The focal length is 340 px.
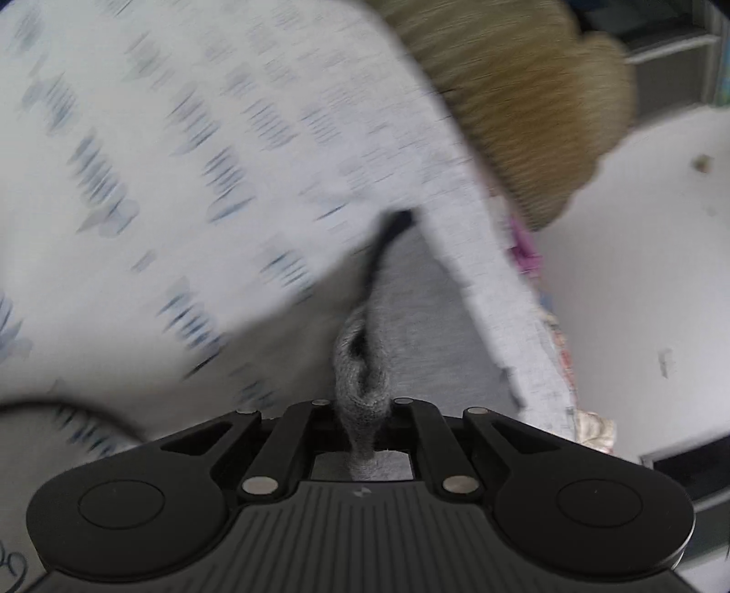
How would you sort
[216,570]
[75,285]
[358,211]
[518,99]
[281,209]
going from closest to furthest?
1. [216,570]
2. [75,285]
3. [281,209]
4. [358,211]
5. [518,99]

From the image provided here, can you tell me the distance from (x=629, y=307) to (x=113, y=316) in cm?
235.3

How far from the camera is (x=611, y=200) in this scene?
1760mm

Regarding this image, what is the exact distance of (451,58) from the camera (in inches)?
29.74

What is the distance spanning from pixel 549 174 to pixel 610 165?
0.461m

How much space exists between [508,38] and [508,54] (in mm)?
68

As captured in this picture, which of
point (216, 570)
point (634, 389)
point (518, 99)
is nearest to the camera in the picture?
point (216, 570)

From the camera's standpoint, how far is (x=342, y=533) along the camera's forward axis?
0.047m

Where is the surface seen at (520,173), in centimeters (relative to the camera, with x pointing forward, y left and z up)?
(137.0, -73.1, 59.9)

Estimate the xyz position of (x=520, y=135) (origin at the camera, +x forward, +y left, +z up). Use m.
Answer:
(1.107, -0.617, 0.652)

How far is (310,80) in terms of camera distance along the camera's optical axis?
25.8 cm

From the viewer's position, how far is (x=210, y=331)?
0.133 m

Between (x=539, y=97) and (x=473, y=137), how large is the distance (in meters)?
0.306

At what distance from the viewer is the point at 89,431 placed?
3.19 inches

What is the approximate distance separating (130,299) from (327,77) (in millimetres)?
293

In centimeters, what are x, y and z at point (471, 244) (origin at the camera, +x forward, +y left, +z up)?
(48.7, -16.4, 8.8)

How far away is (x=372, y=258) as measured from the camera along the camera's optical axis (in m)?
0.253

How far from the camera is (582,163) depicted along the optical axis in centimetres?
130.6

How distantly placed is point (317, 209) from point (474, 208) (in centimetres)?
45.1

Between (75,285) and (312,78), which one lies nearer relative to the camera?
(75,285)

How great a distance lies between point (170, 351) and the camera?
4.56 inches

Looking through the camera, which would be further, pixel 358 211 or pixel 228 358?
pixel 358 211
